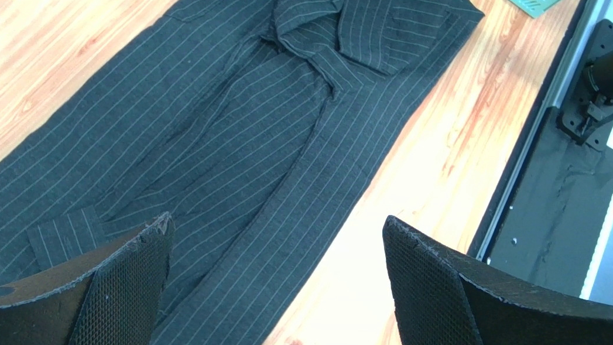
1. How far back from the lens is the cloth located at (251, 122)?
37.6 cm
2. Is the gripper more to the left than the cloth located at (251, 122) is? True or false?
false
